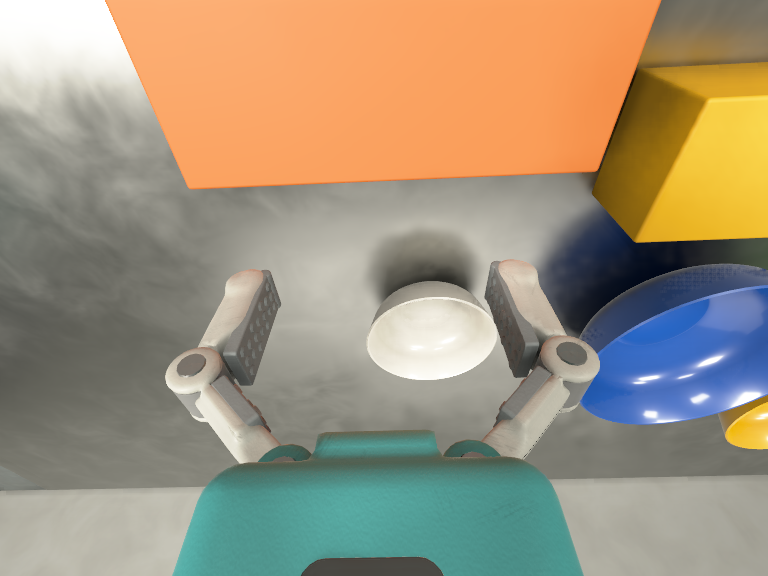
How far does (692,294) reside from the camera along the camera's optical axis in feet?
0.817

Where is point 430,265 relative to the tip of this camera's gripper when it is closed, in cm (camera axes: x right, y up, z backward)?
(4.1, 1.7, -18.6)

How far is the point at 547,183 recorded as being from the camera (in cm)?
25.6

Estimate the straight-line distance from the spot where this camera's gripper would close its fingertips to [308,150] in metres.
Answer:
0.093

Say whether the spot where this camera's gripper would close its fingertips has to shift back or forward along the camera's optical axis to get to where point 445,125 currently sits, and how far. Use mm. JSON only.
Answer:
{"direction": "forward", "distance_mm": 48}

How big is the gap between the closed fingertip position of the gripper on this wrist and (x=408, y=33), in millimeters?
103

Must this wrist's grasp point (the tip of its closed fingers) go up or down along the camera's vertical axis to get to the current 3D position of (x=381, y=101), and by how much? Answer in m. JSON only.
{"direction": "up", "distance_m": 0.081}

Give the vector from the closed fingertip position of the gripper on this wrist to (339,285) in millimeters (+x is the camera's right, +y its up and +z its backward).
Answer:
(-39, 0, -201)

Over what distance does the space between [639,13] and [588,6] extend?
2.1cm

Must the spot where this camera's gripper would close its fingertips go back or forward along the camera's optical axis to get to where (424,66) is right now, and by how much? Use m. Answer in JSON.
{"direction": "forward", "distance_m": 0.032}

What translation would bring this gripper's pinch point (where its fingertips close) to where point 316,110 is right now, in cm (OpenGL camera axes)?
(-3.0, 7.9, -4.4)

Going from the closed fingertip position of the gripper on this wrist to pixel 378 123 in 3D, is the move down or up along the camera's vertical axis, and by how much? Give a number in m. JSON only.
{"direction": "up", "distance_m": 0.074}

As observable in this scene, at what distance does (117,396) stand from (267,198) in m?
0.364

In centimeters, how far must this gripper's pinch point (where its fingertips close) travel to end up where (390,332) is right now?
22.7

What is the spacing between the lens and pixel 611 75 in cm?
15.5

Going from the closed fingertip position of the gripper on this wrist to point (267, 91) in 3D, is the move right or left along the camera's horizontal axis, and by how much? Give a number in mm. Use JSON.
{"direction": "left", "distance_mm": 50}

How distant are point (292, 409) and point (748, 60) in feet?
1.669

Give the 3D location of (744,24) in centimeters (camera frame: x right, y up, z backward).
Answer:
(19.5, 14.2, -19.4)

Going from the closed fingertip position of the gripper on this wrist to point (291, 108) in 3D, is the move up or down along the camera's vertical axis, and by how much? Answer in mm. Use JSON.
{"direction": "up", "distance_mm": 79}

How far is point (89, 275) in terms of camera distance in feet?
1.024
